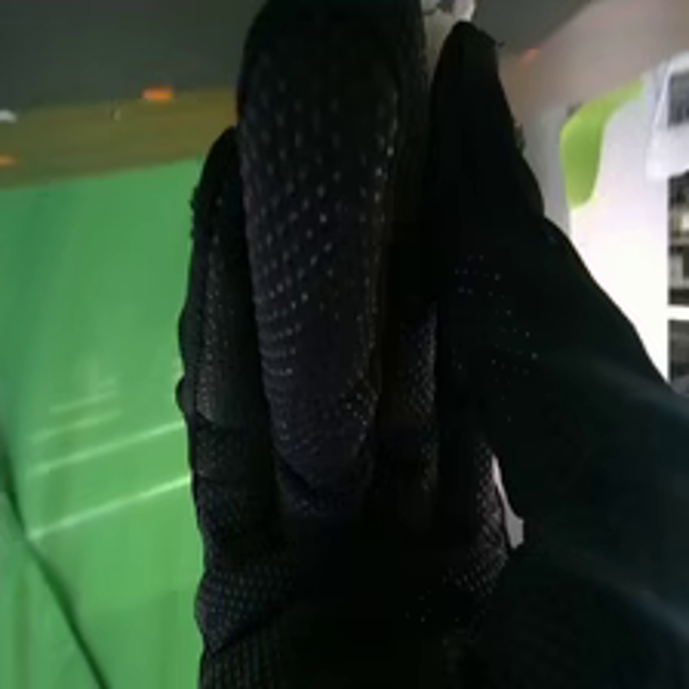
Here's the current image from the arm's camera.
the spot at (558, 50) depth from viewpoint:
0.306 meters.
the spot at (69, 444) range from camera:
1.063 meters.
the spot at (167, 266) depth (from camera):
1.108 meters.
the spot at (112, 302) camera distance:
1.077 meters.
dist the spot at (69, 444) to the spot at (189, 601):
0.476 meters.
the spot at (16, 490) depth from viewpoint:
1.020 meters.
